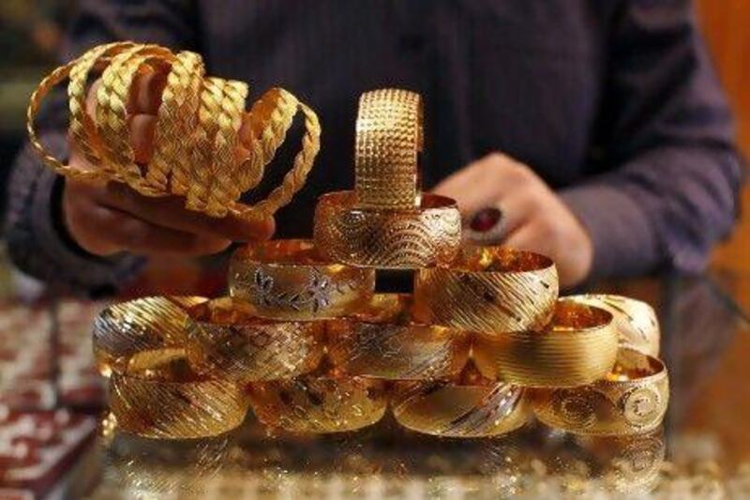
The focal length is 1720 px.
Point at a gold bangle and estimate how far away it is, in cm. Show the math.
Position in the image: (387, 233)
Edge pixels: (314, 231), (460, 236)
Size in the image = √((460 - 314)² + (236 - 231)²) = 146 px
Real size ≈ 6.7 cm
Distance = focal length · real size / size in the image = 1720 · 6.7 / 146 = 78.9 cm
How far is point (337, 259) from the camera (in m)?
0.799
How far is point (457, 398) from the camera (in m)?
0.822
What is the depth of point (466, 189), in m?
0.864
